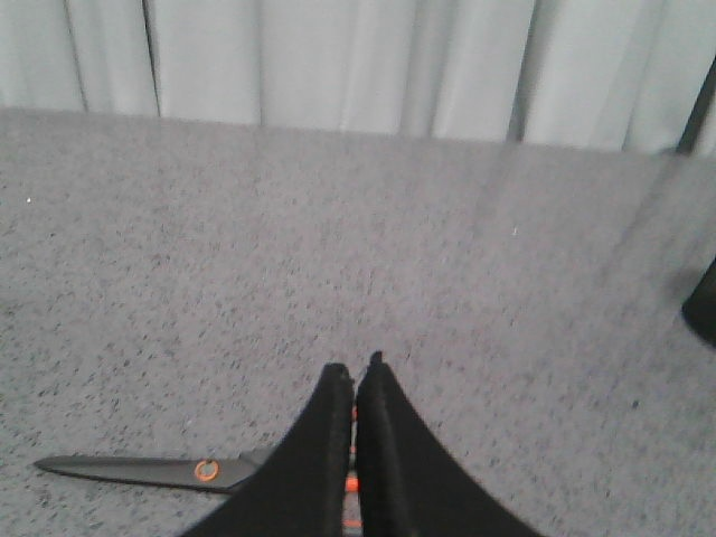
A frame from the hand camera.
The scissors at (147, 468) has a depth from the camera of 26 cm.
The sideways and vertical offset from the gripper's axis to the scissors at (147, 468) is 10 cm left and 12 cm down.
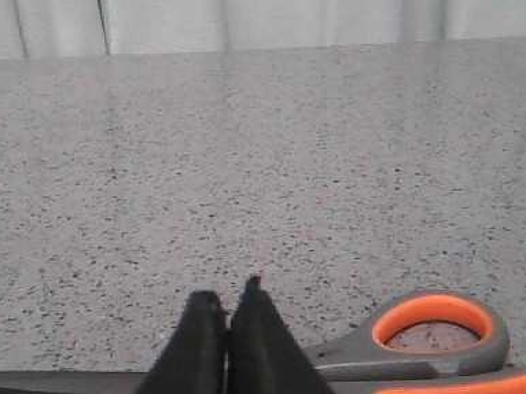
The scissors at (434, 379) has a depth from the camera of 21 cm.
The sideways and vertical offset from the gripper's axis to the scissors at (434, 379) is 7 cm right and 7 cm down.
